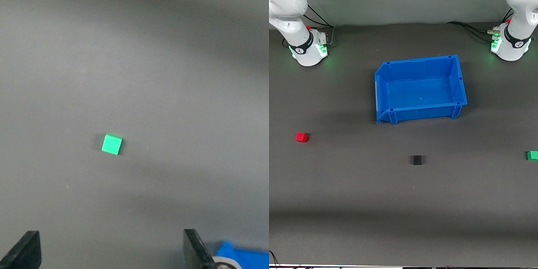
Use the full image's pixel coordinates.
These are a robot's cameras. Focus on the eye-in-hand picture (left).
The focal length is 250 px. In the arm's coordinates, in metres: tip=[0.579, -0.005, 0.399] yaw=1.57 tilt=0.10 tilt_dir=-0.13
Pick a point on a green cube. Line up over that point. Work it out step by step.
Green cube: at (111, 145)
Spot straight below the gripper: (125, 148)
Offset right in the image ≈ -0.030 m
Offset up in the image ≈ 0.011 m
Image right, in the arm's axes = (cos(yaw), sin(yaw)) = (cos(1.57), sin(1.57)) = (0.001, 1.000)
Image up, in the arm's axes = (-sin(yaw), cos(yaw)) = (-1.000, 0.001)
Move = offset right × image right + offset up × image up = -0.030 × (0.001, 1.000) + 0.011 × (-1.000, 0.001) = (-0.011, -0.030) m
Goal = tip + move = (0.579, -0.005) + (-0.011, -0.030) = (0.568, -0.035) m
Length of the move = √((-0.011)² + (-0.030)²) = 0.032 m
Lined up to begin with (within 0.02 m)? 0.032 ≥ 0.02, so no
